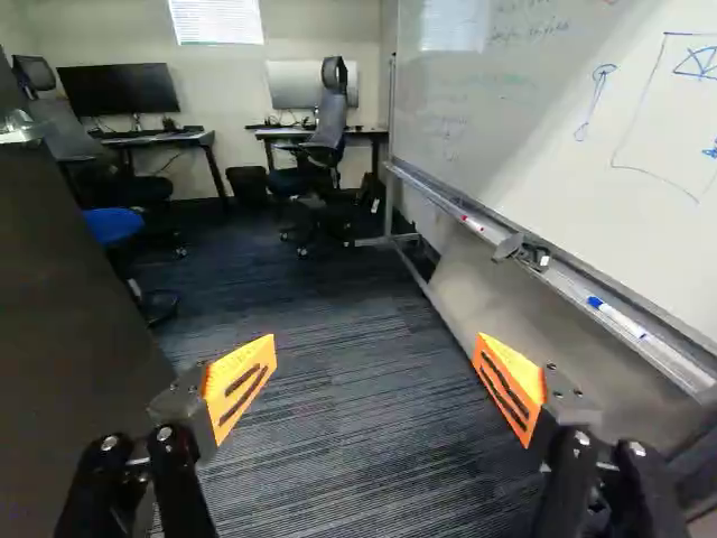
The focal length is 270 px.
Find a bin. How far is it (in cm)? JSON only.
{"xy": [249, 182], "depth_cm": 278.0}
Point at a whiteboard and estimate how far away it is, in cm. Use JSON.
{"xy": [537, 135], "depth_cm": 70.6}
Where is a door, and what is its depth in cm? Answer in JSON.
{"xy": [67, 303], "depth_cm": 65.5}
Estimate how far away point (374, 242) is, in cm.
217.1
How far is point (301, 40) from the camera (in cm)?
244.7
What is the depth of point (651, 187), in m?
0.482
